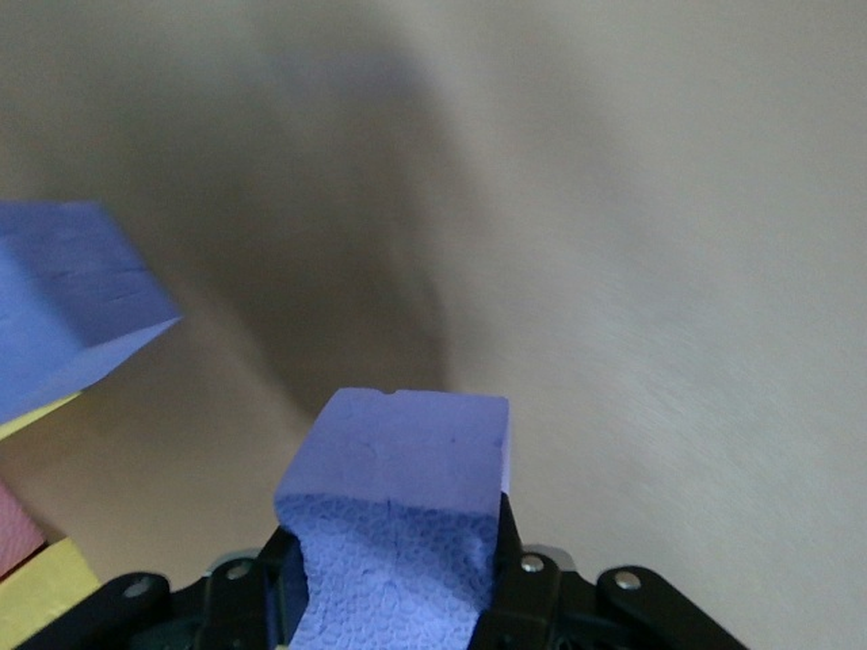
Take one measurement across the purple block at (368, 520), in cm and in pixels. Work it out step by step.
Physical size ≈ 5.3 cm
Edges: (279, 518), (497, 523)
Size in the image = sqrt((497 - 279)^2 + (523 - 518)^2) = 218 px
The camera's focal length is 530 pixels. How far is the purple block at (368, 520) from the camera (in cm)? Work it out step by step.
Distance = focal length * physical size / size in the image = 530 * 5.3 / 218 = 12.9 cm
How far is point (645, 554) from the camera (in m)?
0.24
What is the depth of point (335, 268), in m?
0.23
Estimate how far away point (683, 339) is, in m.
0.22
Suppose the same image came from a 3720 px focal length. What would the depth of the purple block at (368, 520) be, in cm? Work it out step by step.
Distance = focal length * physical size / size in the image = 3720 * 5.3 / 218 = 90.4 cm
